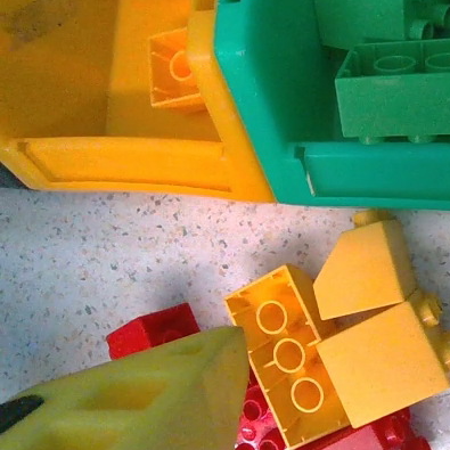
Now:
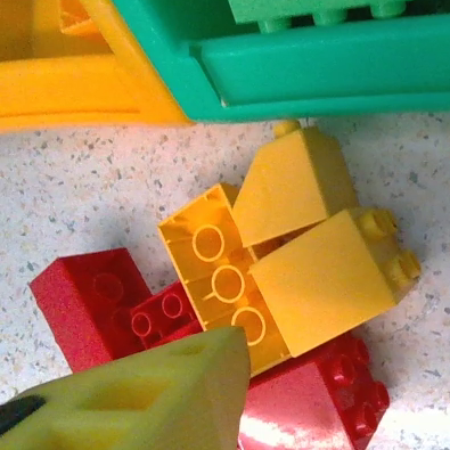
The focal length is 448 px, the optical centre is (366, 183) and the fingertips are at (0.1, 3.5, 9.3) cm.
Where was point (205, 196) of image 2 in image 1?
[271, 275]
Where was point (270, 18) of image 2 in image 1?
[375, 137]
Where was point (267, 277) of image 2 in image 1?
[333, 354]
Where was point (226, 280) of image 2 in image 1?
[287, 352]
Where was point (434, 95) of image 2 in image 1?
out of view
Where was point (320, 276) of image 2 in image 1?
[382, 357]
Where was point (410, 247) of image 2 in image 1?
out of view
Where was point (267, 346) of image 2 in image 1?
[323, 413]
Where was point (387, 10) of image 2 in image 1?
out of view
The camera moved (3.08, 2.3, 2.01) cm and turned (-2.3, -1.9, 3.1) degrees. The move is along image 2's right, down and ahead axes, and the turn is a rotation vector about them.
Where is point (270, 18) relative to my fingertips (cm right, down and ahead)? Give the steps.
In image 1: (375, 137)
Lens distortion: small
Corrected for the turn = (375, 137) rotated by (2.3, 1.9, -3.1) degrees = (387, 118)
Shift in x = 387 − 270 = 117 px
Pixels from centre = 387 − 366 = 21 px
Depth = (focal length × move right − pixels from centre × move ahead) / shift = (448 × 3.08 − 21 × 2.01) / 117 = (1379.84 − 42.21) / 117 = 1337.63 / 117 = 11.4 cm
Right of the camera = (x − centre x) × depth / focal length = (270 − 366) × 11.4 / 448 = -2.4 cm
Down from the camera = (y − centre y) × depth / focal length = (18 − 183) × 11.4 / 448 = -4.2 cm
From the fingertips = (right, down, depth) − fingertips = (-2.4, -4.2, 11.4) − (0.1, 3.5, 9.3) = (-2.5, -7.7, 2.1) cm
Between the fingers? no
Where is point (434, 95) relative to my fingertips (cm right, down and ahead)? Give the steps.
In image 1: out of view, so can't triangulate
Depth ≈ 12.2 cm
Right of the camera = (x − centre x) × depth / focal length = (434 − 366) × 12.2 / 448 = 1.9 cm
Down from the camera = (y − centre y) × depth / focal length = (95 − 183) × 12.2 / 448 = -2.4 cm
From the fingertips = (right, down, depth) − fingertips = (1.9, -2.4, 12.2) − (0.1, 3.5, 9.3) = (1.8, -5.9, 2.9) cm
Between the fingers? no
